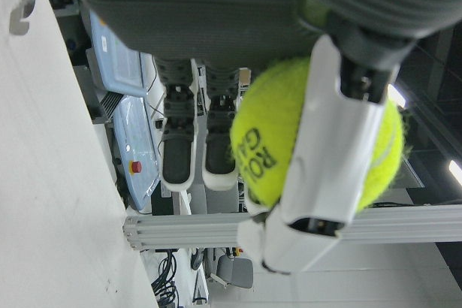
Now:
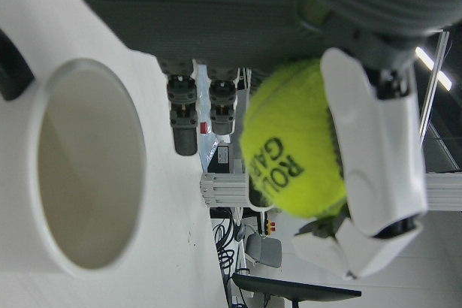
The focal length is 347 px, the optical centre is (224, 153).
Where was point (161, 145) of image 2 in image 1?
[64, 200]
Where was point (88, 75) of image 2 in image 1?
out of view
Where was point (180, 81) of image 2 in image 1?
moved
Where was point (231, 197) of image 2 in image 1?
[156, 240]
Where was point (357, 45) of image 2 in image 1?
on the gripper
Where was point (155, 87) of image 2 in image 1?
[54, 145]
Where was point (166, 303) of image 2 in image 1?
out of view
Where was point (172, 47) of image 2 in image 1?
on the gripper
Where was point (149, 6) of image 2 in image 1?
on the gripper
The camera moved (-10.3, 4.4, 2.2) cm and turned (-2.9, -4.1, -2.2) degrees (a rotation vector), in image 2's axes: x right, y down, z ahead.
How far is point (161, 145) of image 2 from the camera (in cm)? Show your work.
In image 1: (64, 200)
Lens distortion: small
Corrected for the turn = (64, 200) rotated by (2.9, 4.1, 2.2) degrees = (93, 176)
Disparity in x = 93 − 161 = -68 px
Pixels from centre = 93 − 224 = -131 px
Depth = (focal length × move right − pixels from centre × move ahead) ÷ disparity = (347 × (-10.3) − (-131) × 2.2) ÷ (-68) = (-3574.1 − (-288.2)) ÷ (-68) = -3285.9 ÷ (-68) = 48.3 cm
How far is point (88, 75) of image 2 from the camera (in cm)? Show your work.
In image 1: out of view, so can't triangulate
Depth by eye ≈ 15.4 cm
